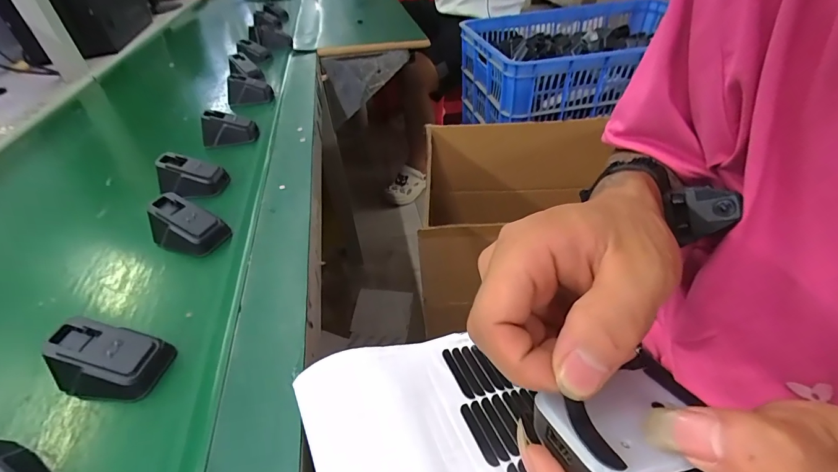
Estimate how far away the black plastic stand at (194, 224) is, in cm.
37.2
